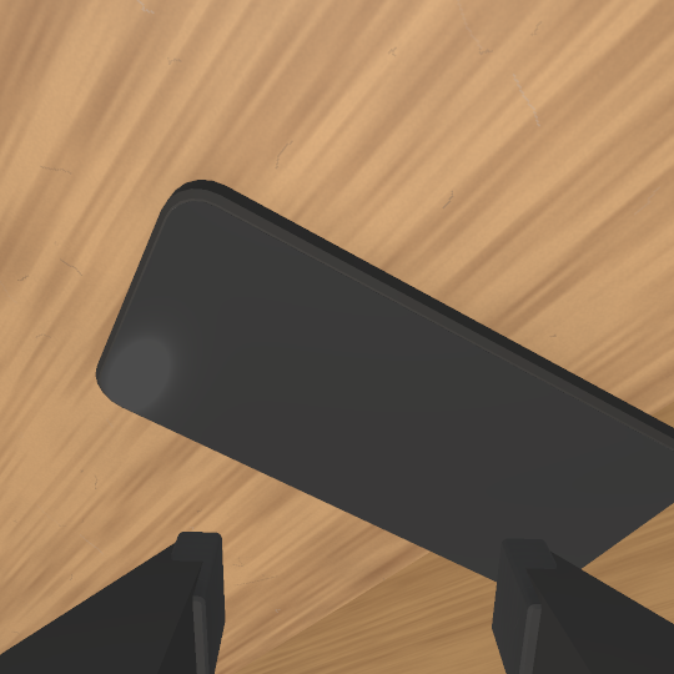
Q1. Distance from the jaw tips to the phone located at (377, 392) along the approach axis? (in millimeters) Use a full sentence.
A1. The forward offset of the phone located at (377, 392) from the gripper's fingertips along the gripper's pointing direction is 48 millimeters.

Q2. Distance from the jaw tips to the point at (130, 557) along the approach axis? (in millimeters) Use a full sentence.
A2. The forward offset of the point at (130, 557) from the gripper's fingertips along the gripper's pointing direction is 91 millimeters.

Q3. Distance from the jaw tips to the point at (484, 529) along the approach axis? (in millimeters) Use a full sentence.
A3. The forward offset of the point at (484, 529) from the gripper's fingertips along the gripper's pointing direction is 58 millimeters.

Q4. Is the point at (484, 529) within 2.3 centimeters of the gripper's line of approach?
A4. No.

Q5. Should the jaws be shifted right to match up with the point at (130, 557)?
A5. No.

